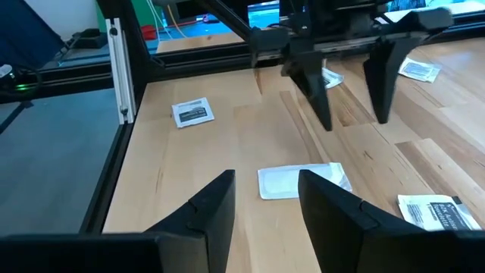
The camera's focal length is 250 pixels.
Prompt: Is the fingertip distance to the white packet at column 278, row 178 shorter than 7 cm? Yes or no?
Response: no

